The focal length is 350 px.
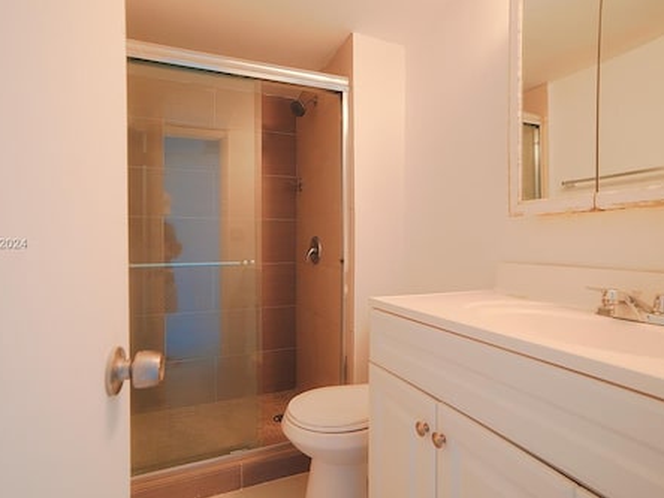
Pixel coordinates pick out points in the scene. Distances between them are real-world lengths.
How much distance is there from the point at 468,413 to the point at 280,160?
2.00 metres

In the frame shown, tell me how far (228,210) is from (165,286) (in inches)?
18.5

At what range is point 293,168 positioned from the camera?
7.94 feet

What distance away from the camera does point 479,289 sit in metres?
1.35

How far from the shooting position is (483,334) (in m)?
0.71

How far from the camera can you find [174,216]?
1631 millimetres

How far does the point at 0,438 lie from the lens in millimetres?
286

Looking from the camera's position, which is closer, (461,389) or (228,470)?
(461,389)

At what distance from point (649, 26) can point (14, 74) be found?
125 centimetres

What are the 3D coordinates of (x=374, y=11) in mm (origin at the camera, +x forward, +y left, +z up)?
(1493, -173, 1008)

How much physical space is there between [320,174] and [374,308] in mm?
1201

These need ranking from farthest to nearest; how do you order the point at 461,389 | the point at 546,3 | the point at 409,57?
1. the point at 409,57
2. the point at 546,3
3. the point at 461,389

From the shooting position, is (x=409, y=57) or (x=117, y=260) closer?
(x=117, y=260)

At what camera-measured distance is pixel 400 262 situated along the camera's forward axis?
5.83ft

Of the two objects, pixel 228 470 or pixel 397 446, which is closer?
pixel 397 446

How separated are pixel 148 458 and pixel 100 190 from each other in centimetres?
147

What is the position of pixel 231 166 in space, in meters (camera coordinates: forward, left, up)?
(1.72, 0.51, 0.41)

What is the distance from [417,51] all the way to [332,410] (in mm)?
1621

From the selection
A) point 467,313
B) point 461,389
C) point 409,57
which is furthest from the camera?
point 409,57

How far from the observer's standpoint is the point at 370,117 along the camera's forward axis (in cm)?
172

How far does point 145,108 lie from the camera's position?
1542mm

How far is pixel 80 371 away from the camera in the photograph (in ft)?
1.31

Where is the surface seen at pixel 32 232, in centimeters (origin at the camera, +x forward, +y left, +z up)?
(33, 29, 2)
